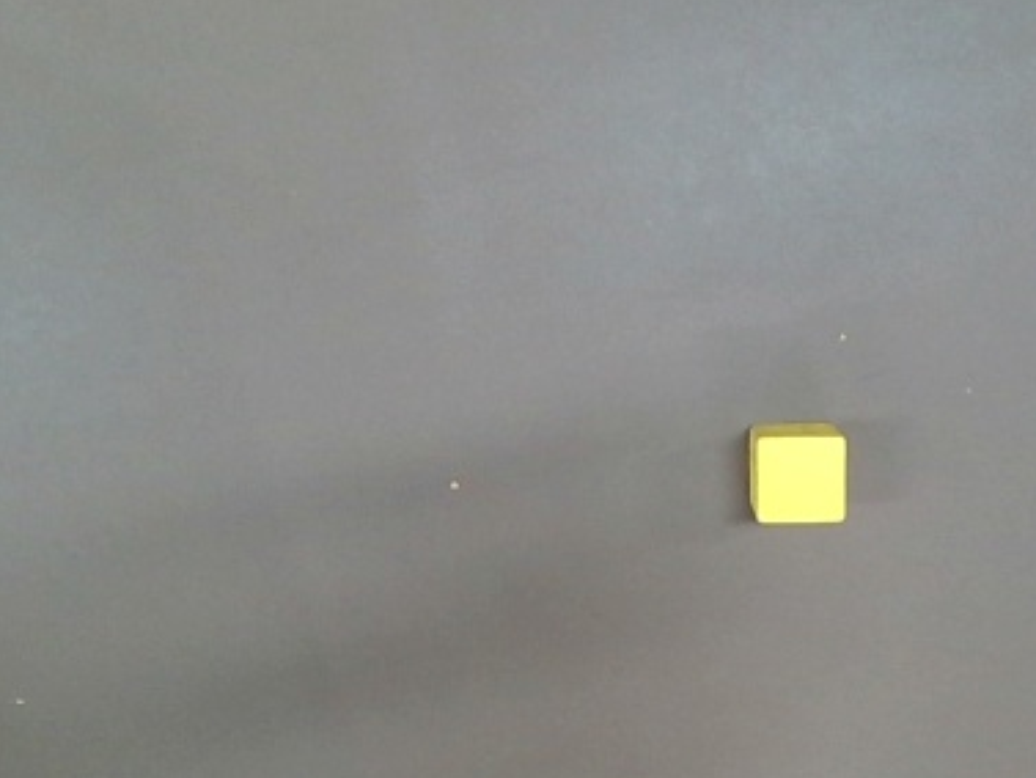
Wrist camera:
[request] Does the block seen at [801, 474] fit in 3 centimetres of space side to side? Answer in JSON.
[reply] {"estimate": false}
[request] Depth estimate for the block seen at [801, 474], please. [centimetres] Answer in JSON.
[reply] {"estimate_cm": 59.5}
